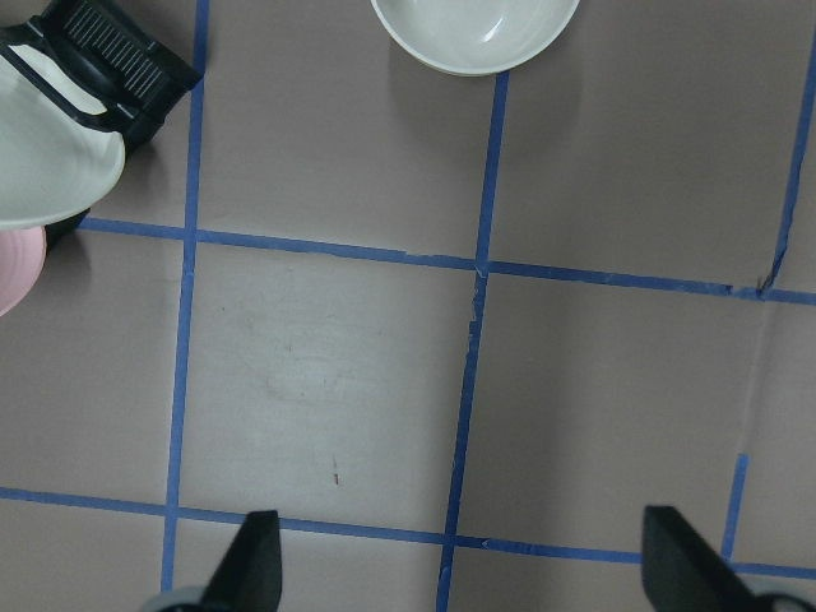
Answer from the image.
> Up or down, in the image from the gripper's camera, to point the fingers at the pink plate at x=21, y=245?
up
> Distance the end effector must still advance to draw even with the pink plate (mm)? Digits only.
304
